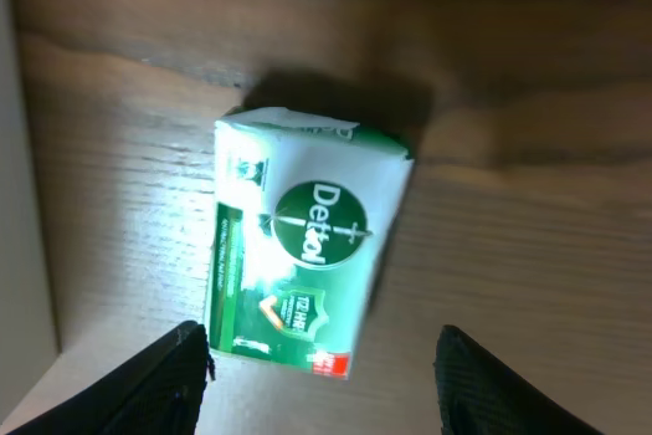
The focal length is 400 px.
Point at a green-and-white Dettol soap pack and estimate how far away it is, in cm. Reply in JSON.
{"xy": [313, 169], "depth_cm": 11.1}
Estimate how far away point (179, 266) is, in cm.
16.1
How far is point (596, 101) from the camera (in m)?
0.124
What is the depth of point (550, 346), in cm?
16.4
